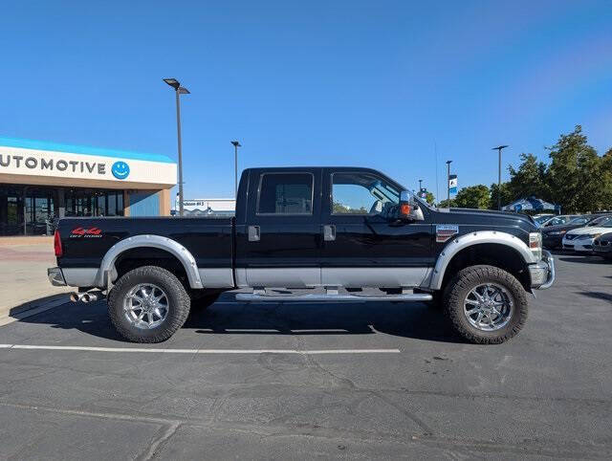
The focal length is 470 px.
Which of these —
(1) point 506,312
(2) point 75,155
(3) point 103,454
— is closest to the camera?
(3) point 103,454

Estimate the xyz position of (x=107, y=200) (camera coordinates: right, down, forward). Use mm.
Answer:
(-12556, -1906, 29891)

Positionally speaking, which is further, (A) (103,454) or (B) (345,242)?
(B) (345,242)

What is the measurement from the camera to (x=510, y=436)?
3.39 metres

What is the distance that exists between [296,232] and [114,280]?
247 centimetres

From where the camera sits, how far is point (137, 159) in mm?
27766

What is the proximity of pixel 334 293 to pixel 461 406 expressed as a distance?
88.5 inches

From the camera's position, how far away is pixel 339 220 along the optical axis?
19.0 feet

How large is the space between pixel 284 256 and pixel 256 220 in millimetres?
566

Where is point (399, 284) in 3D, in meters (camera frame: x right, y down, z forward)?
(1.16, 0.67, 5.87)

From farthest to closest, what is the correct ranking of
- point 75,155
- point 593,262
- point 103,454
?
point 75,155 → point 593,262 → point 103,454

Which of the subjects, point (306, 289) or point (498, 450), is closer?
point (498, 450)

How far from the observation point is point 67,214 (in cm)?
2819

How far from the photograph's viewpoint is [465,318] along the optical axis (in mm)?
5625

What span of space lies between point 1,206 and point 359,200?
26650 mm

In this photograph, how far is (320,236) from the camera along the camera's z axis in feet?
18.9

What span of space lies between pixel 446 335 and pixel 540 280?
134cm

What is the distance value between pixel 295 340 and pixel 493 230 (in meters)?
2.79

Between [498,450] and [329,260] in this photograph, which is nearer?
[498,450]

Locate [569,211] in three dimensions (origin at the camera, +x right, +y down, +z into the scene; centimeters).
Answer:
(2065, -146, 3703)

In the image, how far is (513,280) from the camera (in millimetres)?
5582

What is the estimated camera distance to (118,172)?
26.6 metres

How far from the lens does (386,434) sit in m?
3.45
